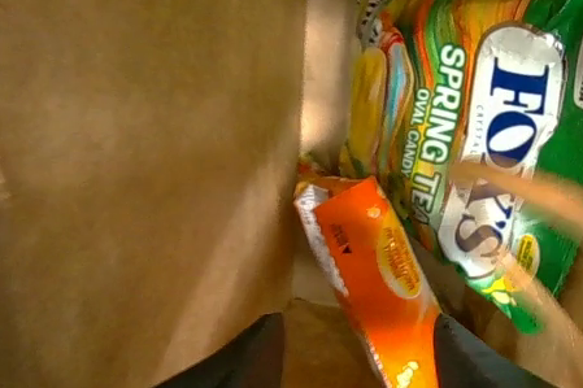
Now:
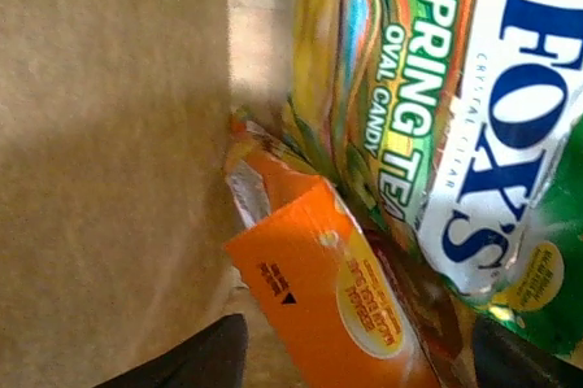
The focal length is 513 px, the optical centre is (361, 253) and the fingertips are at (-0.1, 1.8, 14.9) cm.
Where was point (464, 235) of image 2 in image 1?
[470, 231]
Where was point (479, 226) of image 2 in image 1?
[481, 223]
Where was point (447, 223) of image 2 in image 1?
[458, 223]
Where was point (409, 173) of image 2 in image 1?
[432, 189]
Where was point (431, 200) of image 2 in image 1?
[448, 207]
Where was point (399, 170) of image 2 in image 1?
[425, 187]
